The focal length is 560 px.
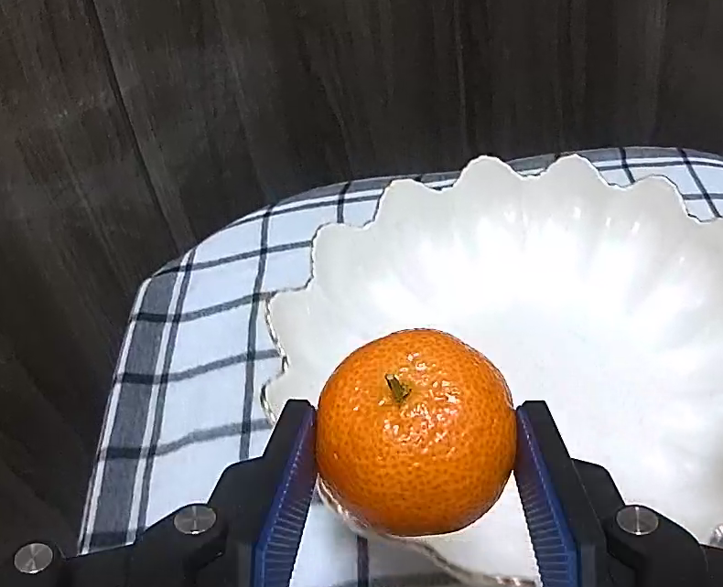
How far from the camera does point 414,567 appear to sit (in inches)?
9.49

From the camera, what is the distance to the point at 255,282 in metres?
0.408

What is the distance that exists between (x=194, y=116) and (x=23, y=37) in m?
0.175

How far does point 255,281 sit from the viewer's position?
1.337 ft

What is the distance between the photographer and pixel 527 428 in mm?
100

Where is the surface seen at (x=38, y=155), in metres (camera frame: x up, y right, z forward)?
(0.103, -0.253, 0.377)

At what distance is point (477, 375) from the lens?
0.109 meters

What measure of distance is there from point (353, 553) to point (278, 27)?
0.447 m

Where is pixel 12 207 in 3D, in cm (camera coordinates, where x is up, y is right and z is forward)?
(6.4, -27.5, 37.6)

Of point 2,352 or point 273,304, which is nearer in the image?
point 273,304

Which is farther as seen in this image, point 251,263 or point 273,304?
point 251,263

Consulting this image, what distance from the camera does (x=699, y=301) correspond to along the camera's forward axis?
298 millimetres

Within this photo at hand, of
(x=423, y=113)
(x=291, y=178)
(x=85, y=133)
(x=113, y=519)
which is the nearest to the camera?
(x=113, y=519)

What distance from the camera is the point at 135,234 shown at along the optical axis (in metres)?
0.472

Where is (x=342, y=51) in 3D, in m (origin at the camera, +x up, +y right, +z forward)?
(0.252, -0.023, 0.551)

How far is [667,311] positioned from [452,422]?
27.5 centimetres

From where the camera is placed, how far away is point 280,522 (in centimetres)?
8.1

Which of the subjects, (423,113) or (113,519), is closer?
(113,519)

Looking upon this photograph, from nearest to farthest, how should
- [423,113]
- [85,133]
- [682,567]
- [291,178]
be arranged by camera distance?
[682,567]
[85,133]
[291,178]
[423,113]

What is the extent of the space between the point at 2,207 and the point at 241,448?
0.884ft

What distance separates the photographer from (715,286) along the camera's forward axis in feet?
0.951

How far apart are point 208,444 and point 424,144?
1.702 feet

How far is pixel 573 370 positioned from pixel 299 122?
38.0 cm
